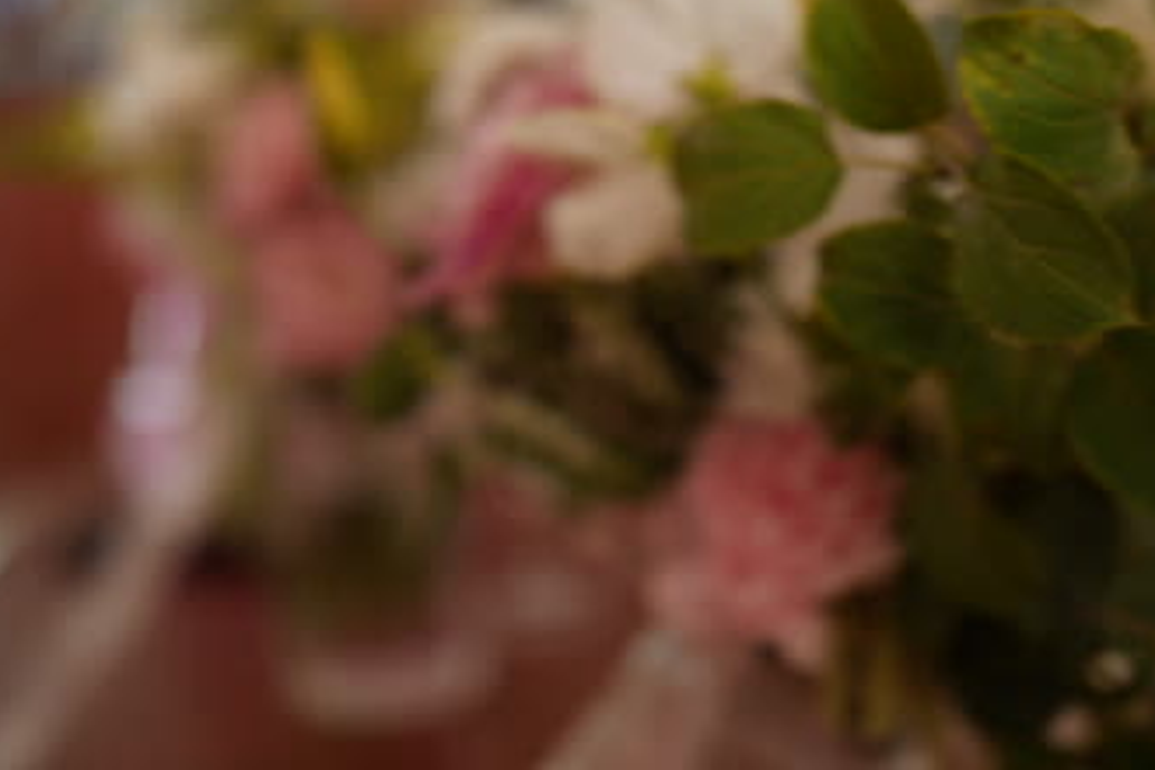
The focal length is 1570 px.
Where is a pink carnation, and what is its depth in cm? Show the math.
Position in the image: (502, 190)
Opposite edges: (460, 302), (554, 61)
Apparent size = √((554 − 460)² + (302 − 61)²) = 259 px
Actual size ≈ 6.8 cm
Depth = focal length × actual size / apparent size = 1570 × 6.8 / 259 = 41.2 cm
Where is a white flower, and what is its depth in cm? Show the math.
Position in the image: (687, 22)
Opposite edges: (586, 40), (796, 1)
Apparent size = √((796 − 586)² + (40 − 1)²) = 214 px
Actual size ≈ 4.8 cm
Depth = focal length × actual size / apparent size = 1570 × 4.8 / 214 = 35.2 cm
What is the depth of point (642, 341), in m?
0.420
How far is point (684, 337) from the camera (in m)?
0.417
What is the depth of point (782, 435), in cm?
40.1
